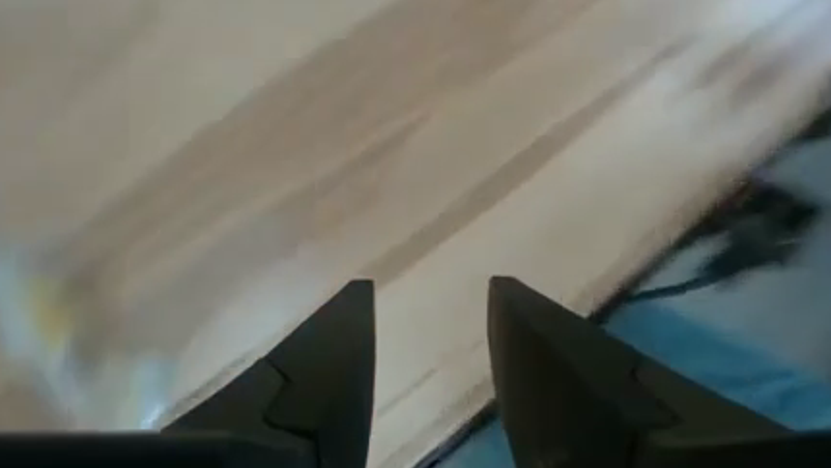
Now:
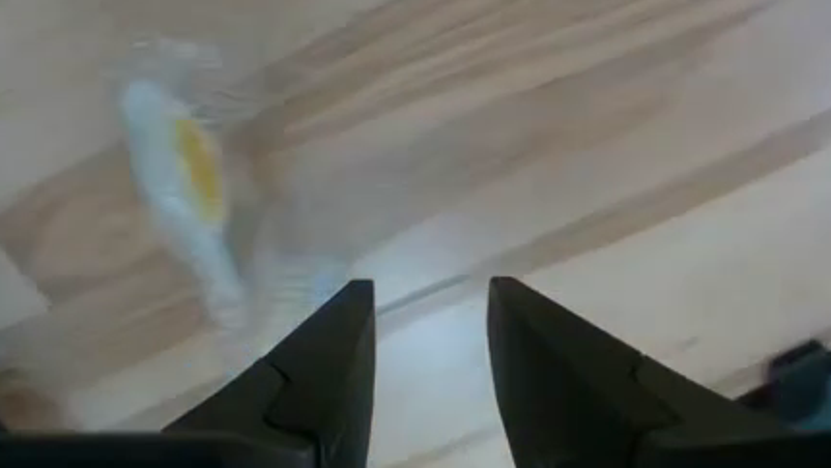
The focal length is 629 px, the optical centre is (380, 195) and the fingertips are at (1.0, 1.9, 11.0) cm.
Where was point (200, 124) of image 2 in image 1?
[44, 276]
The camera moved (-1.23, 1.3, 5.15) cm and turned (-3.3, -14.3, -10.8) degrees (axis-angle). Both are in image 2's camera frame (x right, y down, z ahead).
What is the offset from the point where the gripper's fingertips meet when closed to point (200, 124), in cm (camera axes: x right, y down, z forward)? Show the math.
Match in image 1: (44, 276)
Lens distortion: small
With the camera's turn undone = (44, 276) rotated by (3.3, 14.3, 10.8) degrees = (221, 189)
Parallax in y = 189 - 124 = 65 px
Pixels from centre = 189 - 195 = -6 px
Depth = (focal length × move down - pixels from centre × move ahead) / parallax = (629 × 1.3 - (-6) × 5.15) / 65 = (817.7 - (-30.9)) / 65 = 848.6 / 65 = 13.1 cm
Right of the camera = (x - centre x) × depth / focal length = (200 - 380) × 13.1 / 629 = -3.7 cm
Down from the camera = (y - centre y) × depth / focal length = (124 - 195) × 13.1 / 629 = -1.5 cm
From the fingertips = (right, down, depth) - fingertips = (-3.7, -1.5, 13.1) - (1.0, 1.9, 11.0) = (-4.7, -3.4, 2.1) cm
Between the fingers? no
